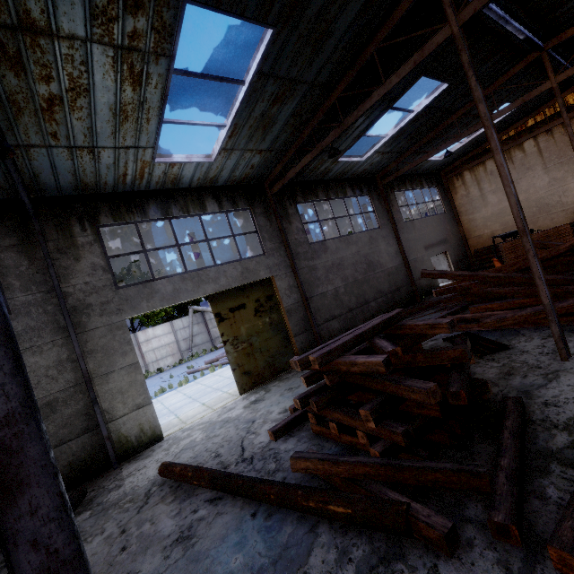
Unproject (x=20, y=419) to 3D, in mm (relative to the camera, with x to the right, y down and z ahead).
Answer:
(-1337, 663, 1438)

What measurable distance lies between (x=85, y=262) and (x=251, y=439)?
6.91 meters

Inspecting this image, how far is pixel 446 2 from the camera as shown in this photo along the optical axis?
5.91 meters

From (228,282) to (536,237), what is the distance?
45.4 feet

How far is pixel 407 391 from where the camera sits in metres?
4.46

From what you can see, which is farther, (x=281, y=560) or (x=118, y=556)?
(x=118, y=556)

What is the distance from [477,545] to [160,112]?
9.53m

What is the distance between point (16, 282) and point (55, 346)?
6.35ft

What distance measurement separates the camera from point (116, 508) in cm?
593

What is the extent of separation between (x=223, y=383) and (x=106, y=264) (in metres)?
7.50

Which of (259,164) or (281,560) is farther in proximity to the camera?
(259,164)

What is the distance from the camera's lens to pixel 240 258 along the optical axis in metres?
11.3

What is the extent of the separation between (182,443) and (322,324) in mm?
7153

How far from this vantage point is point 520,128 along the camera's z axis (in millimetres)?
17594

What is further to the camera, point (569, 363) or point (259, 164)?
point (259, 164)

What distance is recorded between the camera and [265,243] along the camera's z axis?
12.0 m

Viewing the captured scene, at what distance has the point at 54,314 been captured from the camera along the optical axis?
310 inches

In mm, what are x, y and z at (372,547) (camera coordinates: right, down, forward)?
(1012, 3078, 3391)

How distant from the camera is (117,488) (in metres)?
6.76

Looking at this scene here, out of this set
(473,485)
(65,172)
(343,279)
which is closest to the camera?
(473,485)

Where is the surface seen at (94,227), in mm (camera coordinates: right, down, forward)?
(-5881, -1823, 8773)

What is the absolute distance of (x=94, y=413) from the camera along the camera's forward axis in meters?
7.96

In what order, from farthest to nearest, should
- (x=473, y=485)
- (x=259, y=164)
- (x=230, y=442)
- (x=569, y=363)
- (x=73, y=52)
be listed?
(x=259, y=164) → (x=230, y=442) → (x=569, y=363) → (x=73, y=52) → (x=473, y=485)
